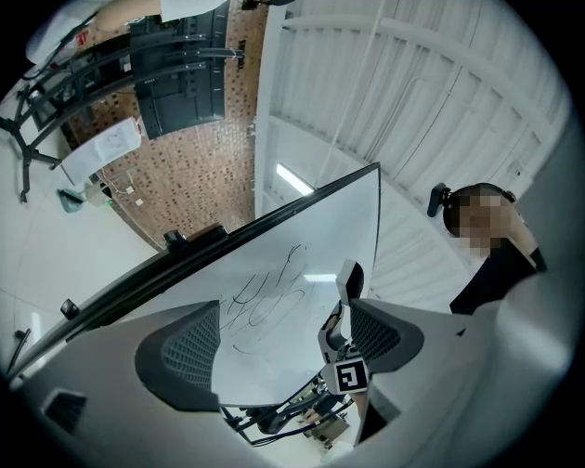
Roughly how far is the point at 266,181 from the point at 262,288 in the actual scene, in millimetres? 3235 mm
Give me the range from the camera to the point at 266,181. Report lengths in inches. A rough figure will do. 123 in
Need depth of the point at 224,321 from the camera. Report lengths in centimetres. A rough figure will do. 19 cm
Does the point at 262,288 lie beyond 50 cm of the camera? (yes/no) no
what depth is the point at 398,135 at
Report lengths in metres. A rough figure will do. 1.06 m
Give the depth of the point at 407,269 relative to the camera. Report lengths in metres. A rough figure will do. 1.70 m
